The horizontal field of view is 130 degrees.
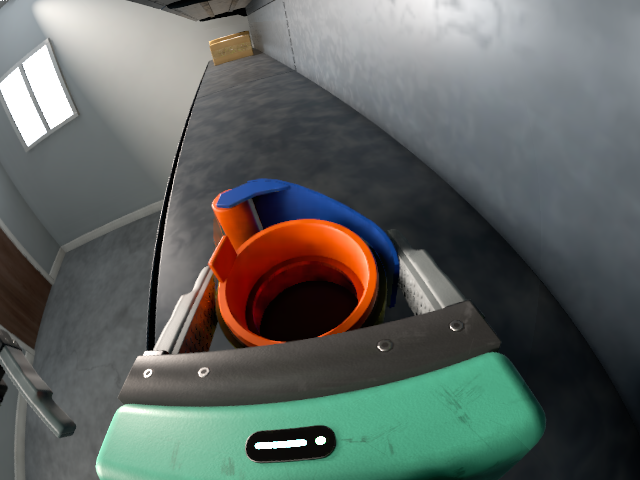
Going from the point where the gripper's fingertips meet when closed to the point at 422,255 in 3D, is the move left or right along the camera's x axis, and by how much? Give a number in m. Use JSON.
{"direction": "right", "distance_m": 0.059}

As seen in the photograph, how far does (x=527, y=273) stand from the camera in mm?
202

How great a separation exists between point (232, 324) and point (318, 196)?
0.09m

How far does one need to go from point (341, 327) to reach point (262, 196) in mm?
123

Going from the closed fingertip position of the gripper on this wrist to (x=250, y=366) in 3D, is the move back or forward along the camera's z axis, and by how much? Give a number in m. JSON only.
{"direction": "back", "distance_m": 0.095}

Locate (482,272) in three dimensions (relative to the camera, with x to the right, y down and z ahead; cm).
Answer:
(13.9, 2.8, 21.2)

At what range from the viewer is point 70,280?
2.00 meters

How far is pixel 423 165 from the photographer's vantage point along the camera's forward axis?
32.9 cm

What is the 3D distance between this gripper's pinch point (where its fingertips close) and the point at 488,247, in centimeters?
17.9

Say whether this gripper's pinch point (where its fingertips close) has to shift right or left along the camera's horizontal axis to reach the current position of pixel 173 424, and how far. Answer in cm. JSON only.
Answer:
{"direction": "left", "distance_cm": 2.5}

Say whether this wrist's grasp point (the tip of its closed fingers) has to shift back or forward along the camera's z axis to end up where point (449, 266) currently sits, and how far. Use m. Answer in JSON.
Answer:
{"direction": "forward", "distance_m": 0.058}

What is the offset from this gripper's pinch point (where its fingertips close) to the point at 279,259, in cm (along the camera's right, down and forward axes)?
(-1.4, -0.2, 0.5)

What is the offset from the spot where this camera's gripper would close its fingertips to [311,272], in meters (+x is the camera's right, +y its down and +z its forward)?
(0.005, 0.008, 0.020)

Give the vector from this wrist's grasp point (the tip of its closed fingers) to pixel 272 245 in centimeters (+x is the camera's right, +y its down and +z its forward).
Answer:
(-1.6, -1.0, -0.5)

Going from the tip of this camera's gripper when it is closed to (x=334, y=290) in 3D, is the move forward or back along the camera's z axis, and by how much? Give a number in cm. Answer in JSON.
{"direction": "forward", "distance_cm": 1.9}

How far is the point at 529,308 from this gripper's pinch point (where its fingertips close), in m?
0.19

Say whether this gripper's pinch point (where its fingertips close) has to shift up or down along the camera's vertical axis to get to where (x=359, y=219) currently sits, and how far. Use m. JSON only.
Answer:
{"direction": "up", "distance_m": 0.024}

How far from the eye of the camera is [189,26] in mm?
1539

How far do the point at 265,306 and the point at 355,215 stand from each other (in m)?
0.08

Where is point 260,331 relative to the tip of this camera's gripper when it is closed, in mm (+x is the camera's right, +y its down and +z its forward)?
(-27, 44, 4)
